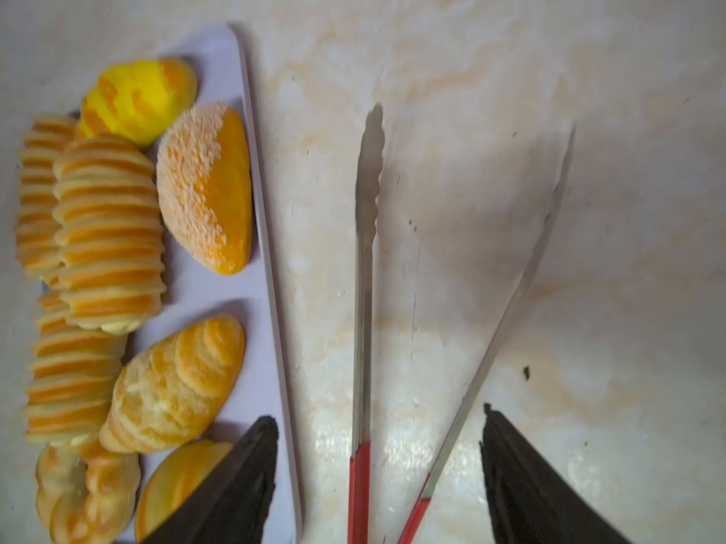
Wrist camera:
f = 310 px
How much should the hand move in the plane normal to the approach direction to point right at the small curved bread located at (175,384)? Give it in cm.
left: 13cm, then down: 6cm

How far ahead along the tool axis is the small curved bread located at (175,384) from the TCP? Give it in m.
0.08m

